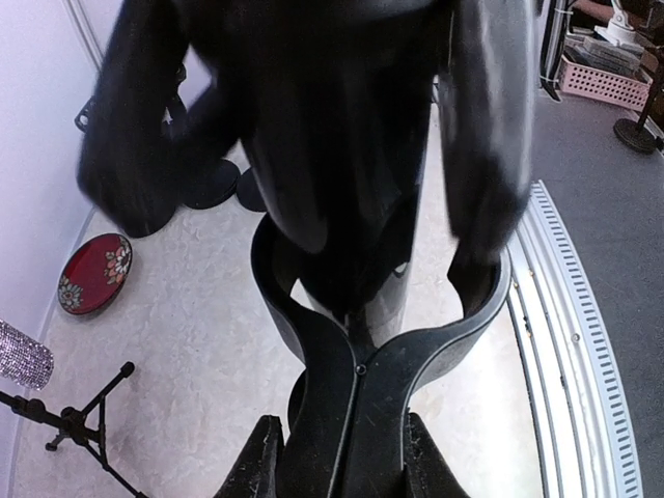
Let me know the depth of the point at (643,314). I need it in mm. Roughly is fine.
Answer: Around 375 millimetres.
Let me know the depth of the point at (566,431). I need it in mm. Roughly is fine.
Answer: Around 317 millimetres.
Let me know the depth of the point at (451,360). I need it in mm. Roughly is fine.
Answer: Around 91 millimetres.
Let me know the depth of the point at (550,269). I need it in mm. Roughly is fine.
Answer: Around 443 millimetres.
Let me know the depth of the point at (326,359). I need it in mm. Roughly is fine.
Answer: Around 84 millimetres.
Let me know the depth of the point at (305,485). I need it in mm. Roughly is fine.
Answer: Around 62 millimetres.
